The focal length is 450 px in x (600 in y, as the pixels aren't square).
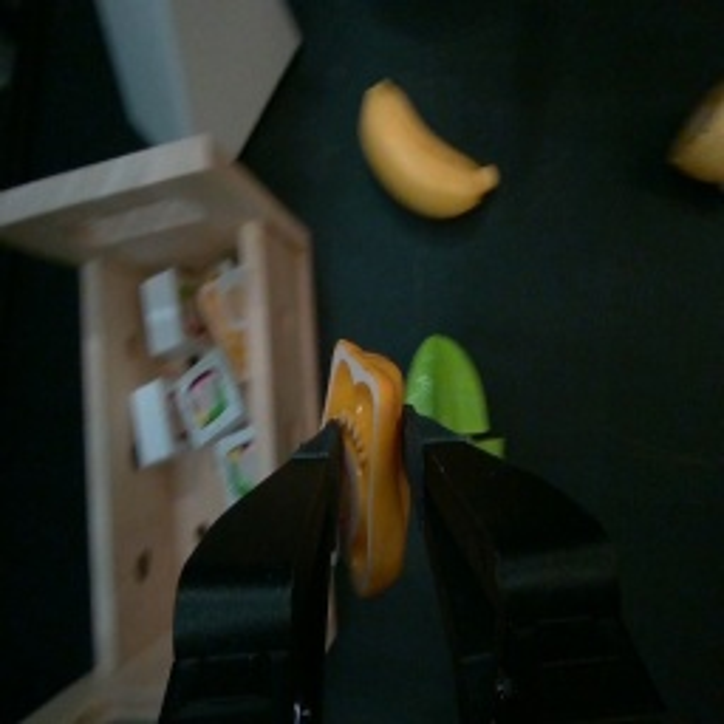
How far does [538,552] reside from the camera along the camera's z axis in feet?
0.236

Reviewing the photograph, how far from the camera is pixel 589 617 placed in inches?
2.80

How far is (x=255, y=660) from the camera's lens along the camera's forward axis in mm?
69

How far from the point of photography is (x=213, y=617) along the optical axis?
0.069 m

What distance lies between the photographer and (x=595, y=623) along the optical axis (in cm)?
7.1

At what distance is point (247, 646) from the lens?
0.069 meters

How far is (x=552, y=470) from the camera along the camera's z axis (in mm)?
292
